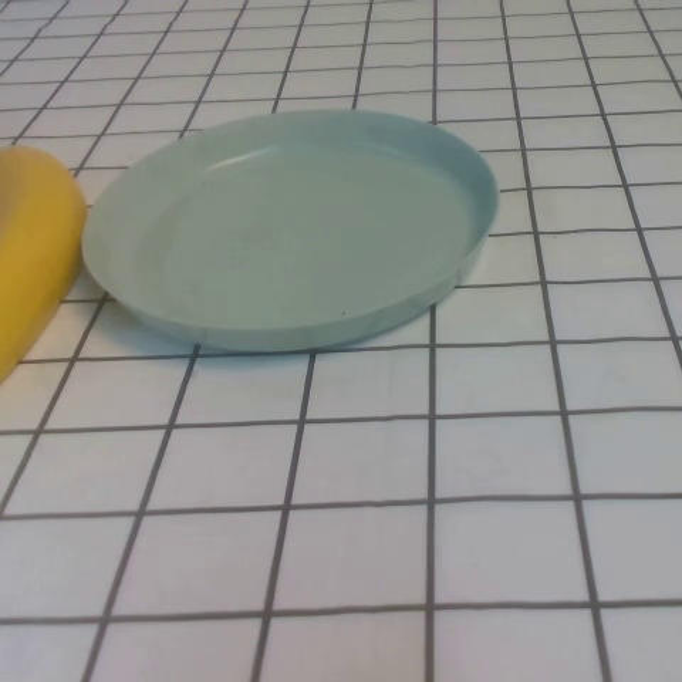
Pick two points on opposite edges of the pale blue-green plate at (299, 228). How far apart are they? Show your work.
True size ≈ 19.1 cm
Edge pixels: (82, 242), (492, 220)
Size in pixels = √((492 − 82)² + (242 − 220)²) = 411 px
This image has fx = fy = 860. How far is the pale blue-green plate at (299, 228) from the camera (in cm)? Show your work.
Distance = focal length × true size / size in pixels = 860 × 19.1 / 411 = 40.0 cm
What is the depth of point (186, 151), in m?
0.470
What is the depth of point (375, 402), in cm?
33.9
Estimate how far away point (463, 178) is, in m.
0.453
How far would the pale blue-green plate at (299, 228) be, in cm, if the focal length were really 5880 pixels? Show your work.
Distance = focal length × true size / size in pixels = 5880 × 19.1 / 411 = 273.3 cm
